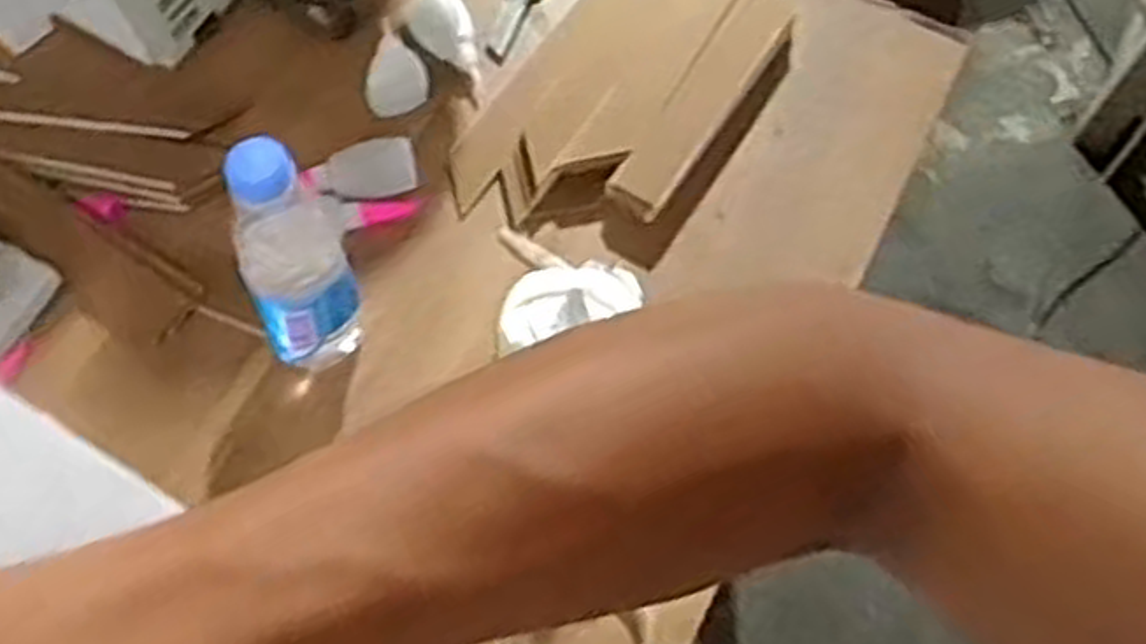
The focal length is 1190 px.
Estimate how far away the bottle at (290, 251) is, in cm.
67.3
